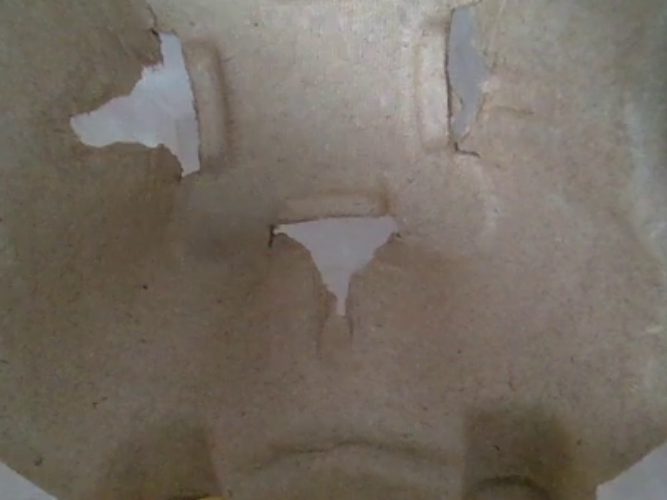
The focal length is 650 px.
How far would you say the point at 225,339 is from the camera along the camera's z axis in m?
0.097

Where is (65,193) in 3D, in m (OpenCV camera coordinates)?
(-0.036, -0.007, 0.089)

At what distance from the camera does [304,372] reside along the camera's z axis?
3.69 inches

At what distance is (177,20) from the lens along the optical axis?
90mm

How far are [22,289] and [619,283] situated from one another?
80 mm

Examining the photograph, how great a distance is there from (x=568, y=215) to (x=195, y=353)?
0.188ft

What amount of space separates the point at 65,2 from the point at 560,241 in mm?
74

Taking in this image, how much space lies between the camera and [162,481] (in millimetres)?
90

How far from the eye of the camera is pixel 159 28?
0.091 metres

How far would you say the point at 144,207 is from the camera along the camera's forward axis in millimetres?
97

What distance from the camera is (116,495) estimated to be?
3.45 inches

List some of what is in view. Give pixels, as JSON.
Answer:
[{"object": "moulded carrier", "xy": [344, 216]}]

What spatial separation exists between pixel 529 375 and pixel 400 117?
0.138 ft

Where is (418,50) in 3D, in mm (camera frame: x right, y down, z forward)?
(12, -28, 93)

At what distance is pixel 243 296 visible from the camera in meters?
0.101
